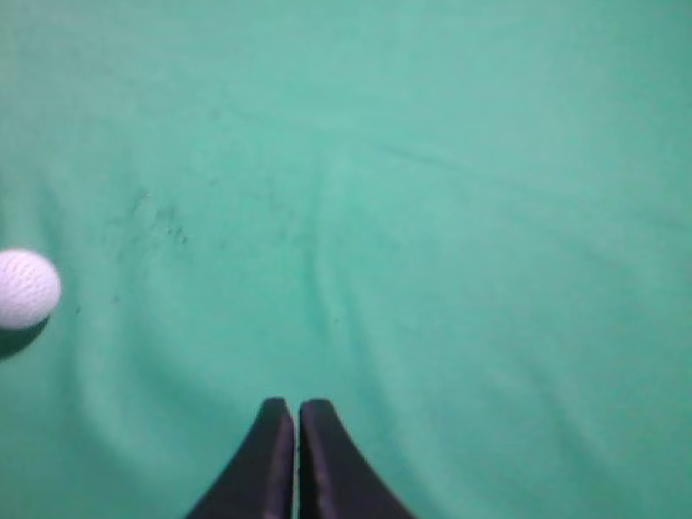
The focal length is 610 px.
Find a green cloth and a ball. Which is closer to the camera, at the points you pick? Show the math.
Green cloth: pixel (400, 203), depth ~ 37.9 cm
Ball: pixel (18, 284), depth ~ 29.4 cm
Depths: 29.4 < 37.9
Closer to the camera: ball
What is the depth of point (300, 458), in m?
0.095
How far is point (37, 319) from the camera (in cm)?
30.5
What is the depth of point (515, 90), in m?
0.429
